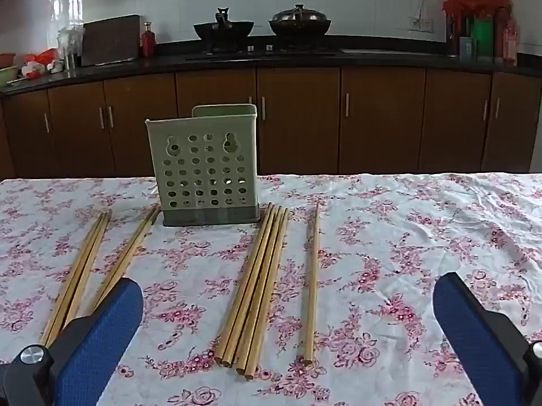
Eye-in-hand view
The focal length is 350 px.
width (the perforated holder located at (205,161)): 12.9 cm
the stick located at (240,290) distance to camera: 32.9 cm
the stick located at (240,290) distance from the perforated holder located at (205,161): 16.7 cm
